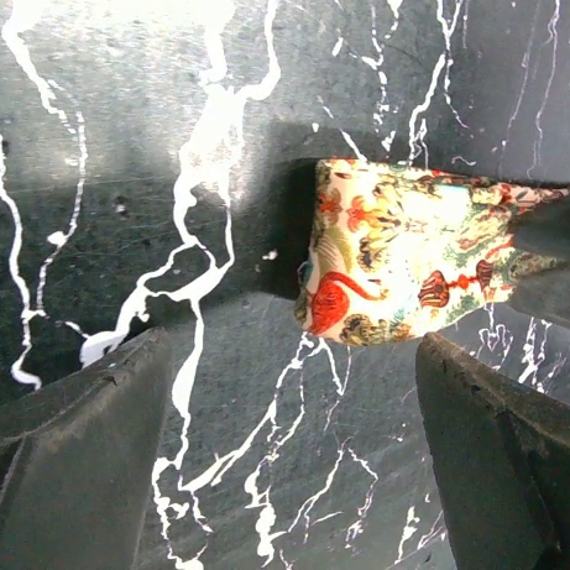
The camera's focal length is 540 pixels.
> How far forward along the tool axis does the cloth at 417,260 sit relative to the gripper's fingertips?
Still 1.9 centimeters.
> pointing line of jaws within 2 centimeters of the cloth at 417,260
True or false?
false
